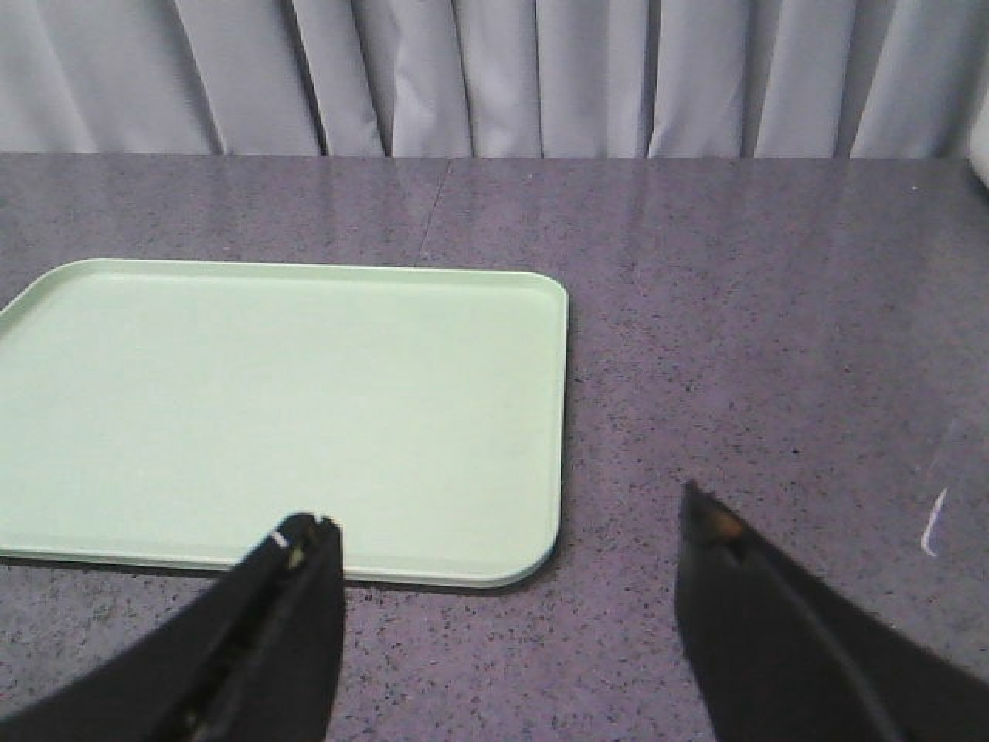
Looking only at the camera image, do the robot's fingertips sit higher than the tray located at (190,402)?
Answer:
no
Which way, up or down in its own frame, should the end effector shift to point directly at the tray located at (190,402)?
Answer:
down
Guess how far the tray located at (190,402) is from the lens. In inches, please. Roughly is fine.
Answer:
17
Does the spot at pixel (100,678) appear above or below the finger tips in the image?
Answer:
below
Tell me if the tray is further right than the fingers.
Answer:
no
